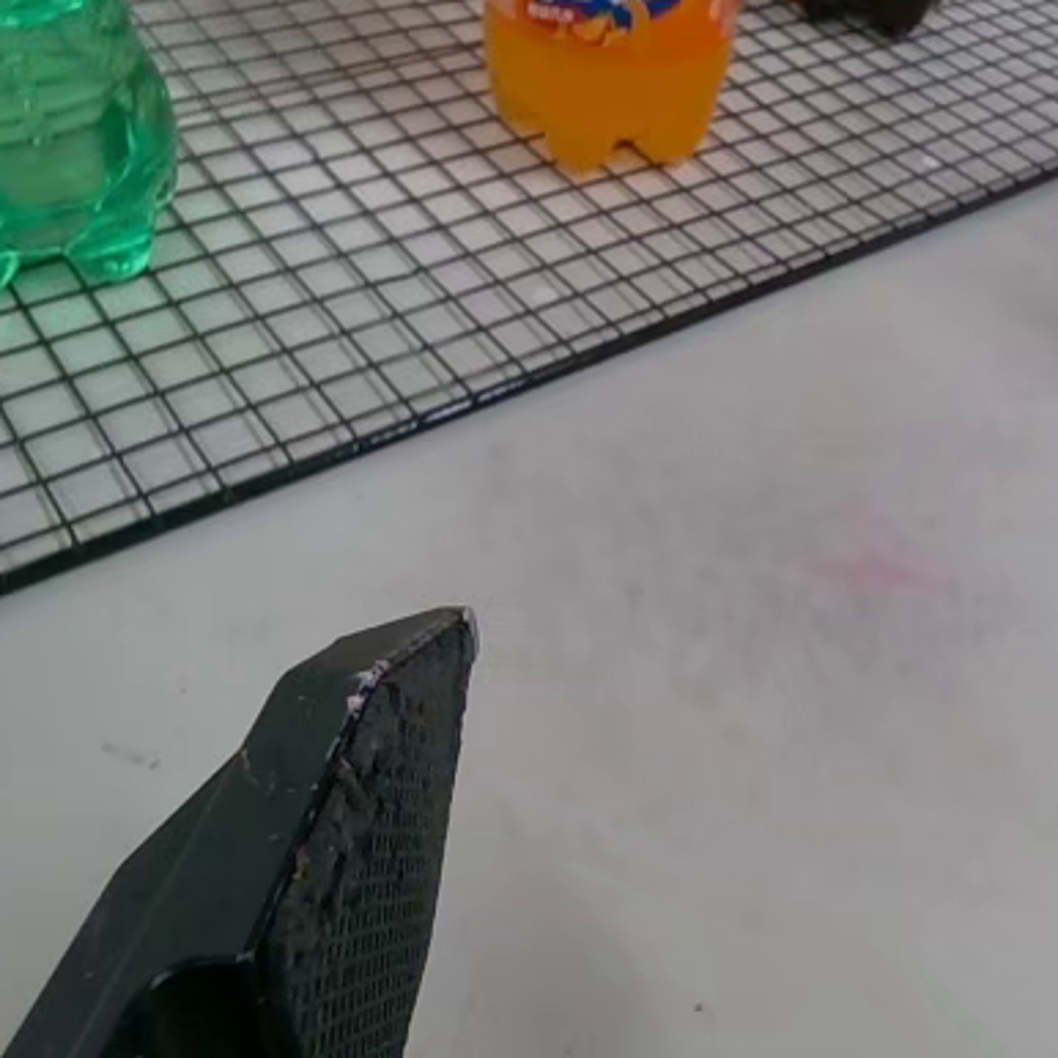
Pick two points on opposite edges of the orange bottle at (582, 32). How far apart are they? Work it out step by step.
True size ≈ 5.9 cm
Endpoints: (486, 32), (730, 32)
Apparent size = 730 − 486 = 244 px
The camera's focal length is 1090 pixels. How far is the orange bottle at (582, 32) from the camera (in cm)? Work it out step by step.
Distance from the camera = focal length × true size / apparent size = 1090 × 5.9 / 244 = 26.4 cm
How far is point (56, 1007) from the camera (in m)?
0.06
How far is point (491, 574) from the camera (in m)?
0.19
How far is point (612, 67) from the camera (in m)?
0.26
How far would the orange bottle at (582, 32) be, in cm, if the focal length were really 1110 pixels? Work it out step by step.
Distance from the camera = focal length × true size / apparent size = 1110 × 5.9 / 244 = 26.8 cm
